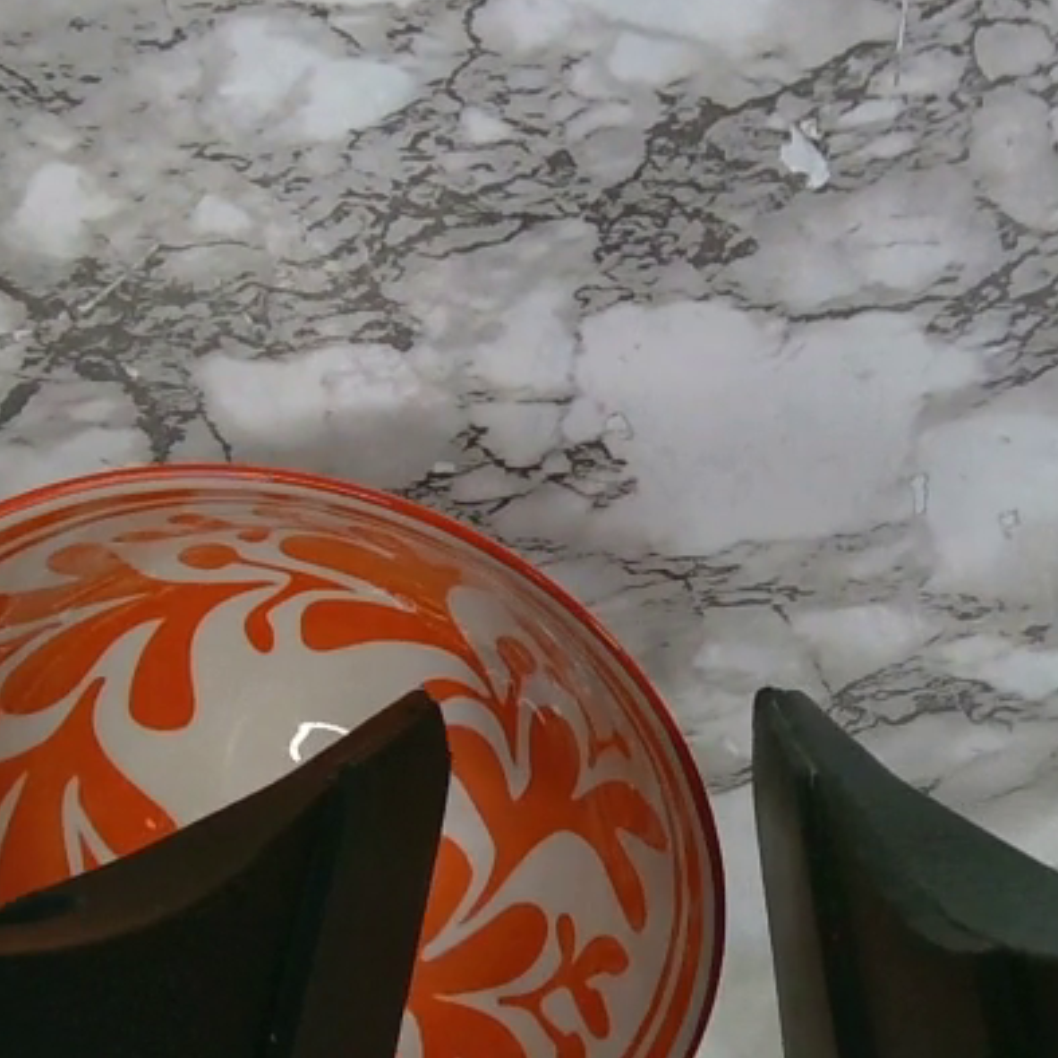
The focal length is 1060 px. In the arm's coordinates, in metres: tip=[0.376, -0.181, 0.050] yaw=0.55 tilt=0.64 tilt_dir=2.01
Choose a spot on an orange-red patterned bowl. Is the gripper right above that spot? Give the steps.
Orange-red patterned bowl: pixel (116, 651)
Going straight down, the gripper lands at: (598, 714)
Offset right in the image ≈ -0.069 m
Offset up in the image ≈ 0.008 m
Image right, in the arm's axes = (cos(yaw), sin(yaw)) = (cos(0.55), sin(0.55)) = (0.853, 0.523)
Image up, in the arm's axes = (-sin(yaw), cos(yaw)) = (-0.523, 0.853)
Move = offset right × image right + offset up × image up = -0.069 × (0.853, 0.523) + 0.008 × (-0.523, 0.853) = (-0.063, -0.029) m
Target = tip + move = (0.376, -0.181) + (-0.063, -0.029) = (0.313, -0.210) m
Length of the move = √((-0.063)² + (-0.029)²) = 0.069 m
Lined up (within 0.02 m)? 0.069 ≥ 0.02, so no
